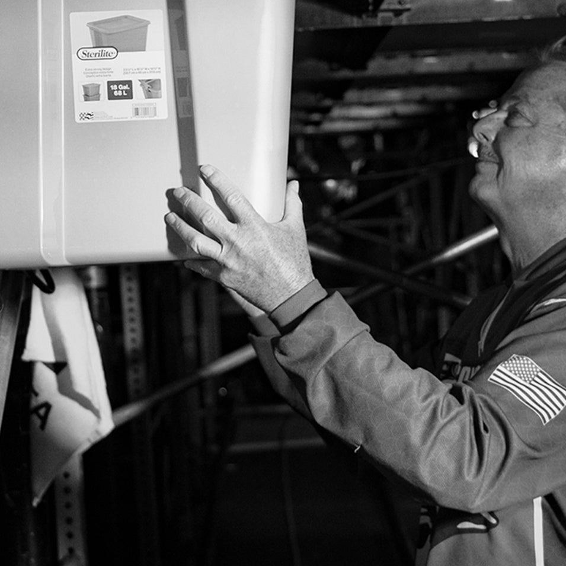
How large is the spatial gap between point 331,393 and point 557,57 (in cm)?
89

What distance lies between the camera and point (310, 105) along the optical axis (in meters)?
4.01

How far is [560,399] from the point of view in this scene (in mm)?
1341

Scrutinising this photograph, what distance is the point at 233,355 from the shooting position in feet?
8.66

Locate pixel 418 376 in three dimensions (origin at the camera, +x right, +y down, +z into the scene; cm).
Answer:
(18, 12, 130)

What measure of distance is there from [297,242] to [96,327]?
1377 mm

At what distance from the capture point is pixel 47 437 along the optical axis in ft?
6.66

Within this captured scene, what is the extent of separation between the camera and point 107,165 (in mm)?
1315

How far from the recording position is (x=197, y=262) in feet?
4.54

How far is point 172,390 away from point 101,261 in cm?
127

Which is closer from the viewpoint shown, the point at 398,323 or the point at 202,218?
the point at 202,218

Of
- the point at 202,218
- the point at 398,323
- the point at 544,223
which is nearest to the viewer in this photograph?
the point at 202,218

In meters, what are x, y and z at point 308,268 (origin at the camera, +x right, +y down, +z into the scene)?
(0.04, -0.02, 1.33)

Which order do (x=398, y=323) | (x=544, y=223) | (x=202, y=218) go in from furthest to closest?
(x=398, y=323)
(x=544, y=223)
(x=202, y=218)

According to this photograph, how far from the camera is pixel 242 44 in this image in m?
1.29

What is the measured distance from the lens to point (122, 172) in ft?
4.32

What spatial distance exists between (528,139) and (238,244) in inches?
27.9

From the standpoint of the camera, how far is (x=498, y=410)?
4.30 feet

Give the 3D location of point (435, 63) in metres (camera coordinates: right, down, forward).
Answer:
(0.49, -0.70, 3.04)

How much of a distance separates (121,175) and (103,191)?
3 centimetres

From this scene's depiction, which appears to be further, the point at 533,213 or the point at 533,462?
the point at 533,213

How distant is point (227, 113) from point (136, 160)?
5.4 inches

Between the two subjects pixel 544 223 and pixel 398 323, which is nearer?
pixel 544 223
